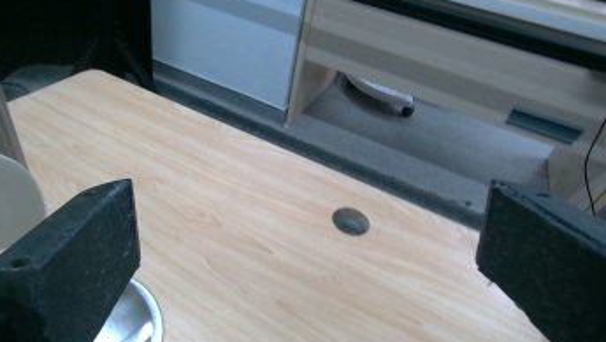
- the point at (375, 139) depth (from camera): 1.78 m
- more remote of the point at (450, 270) and the point at (79, 125): The point at (79, 125)
- the point at (548, 142) depth: 1.37 m
- front-most of the point at (288, 335), the point at (118, 55): The point at (288, 335)
